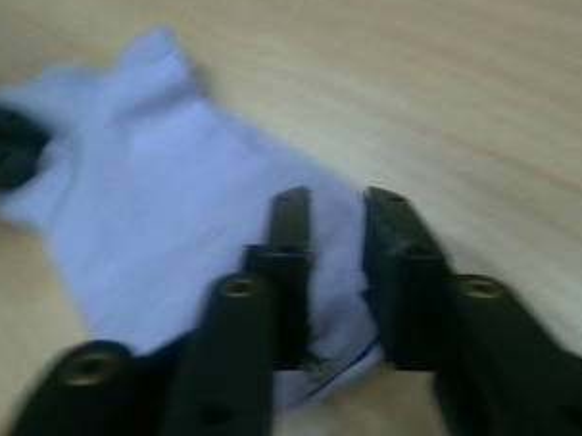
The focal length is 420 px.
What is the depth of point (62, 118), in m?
0.179
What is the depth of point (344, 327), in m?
0.108
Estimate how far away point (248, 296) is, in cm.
6.9
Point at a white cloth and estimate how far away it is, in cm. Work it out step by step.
Position in the image: (145, 200)
Edges: (90, 334), (262, 132)
Apparent size = sqrt((262 - 90)^2 + (334 - 132)^2) = 265 px
Physical size ≈ 9.5 cm
Distance from the camera = focal length * physical size / apparent size = 420 * 9.5 / 265 = 15.1 cm
